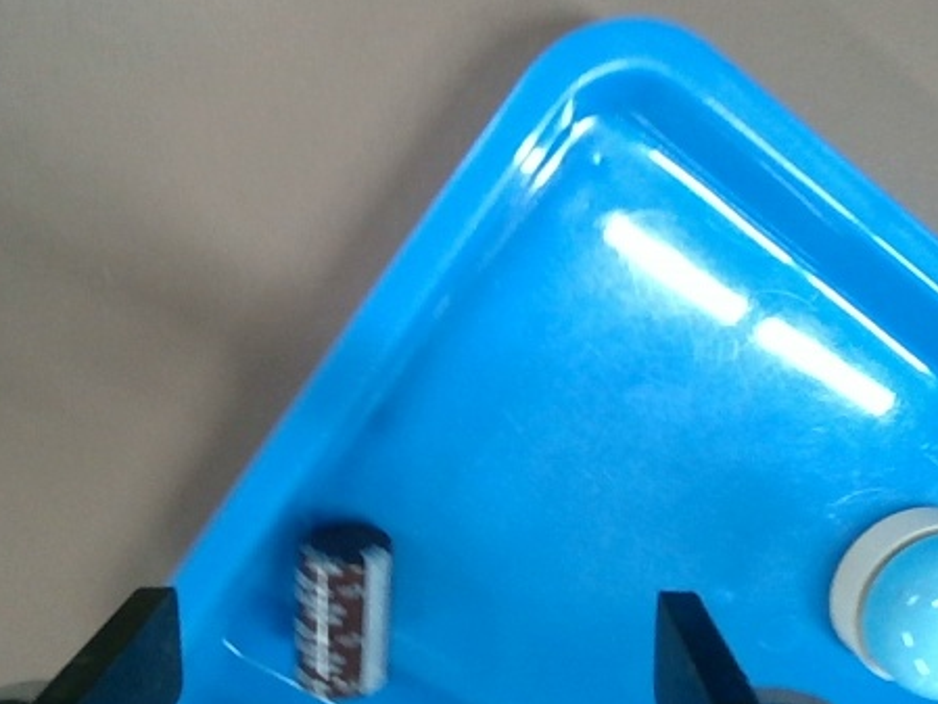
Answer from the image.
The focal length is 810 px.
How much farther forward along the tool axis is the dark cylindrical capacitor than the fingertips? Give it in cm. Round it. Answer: 7 cm
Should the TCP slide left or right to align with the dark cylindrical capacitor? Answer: left
